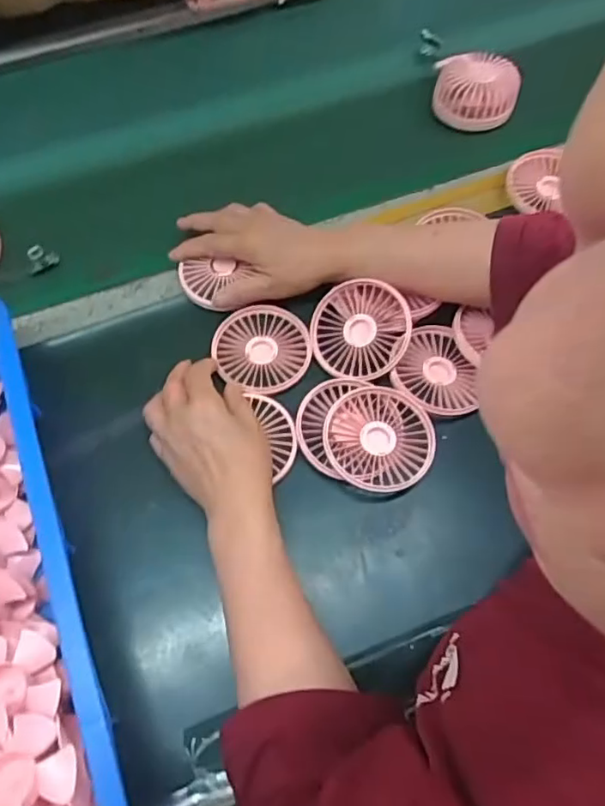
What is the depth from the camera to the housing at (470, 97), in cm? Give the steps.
Opposite edges: (432, 92), (520, 92)
Actual size across the line of sight ~ 9.9 cm
Size in the image = 520 - 432 = 88 px
Focal length ~ 580 px
Distance from the camera = focal length * actual size / size in the image = 580 * 9.9 / 88 = 65.2 cm
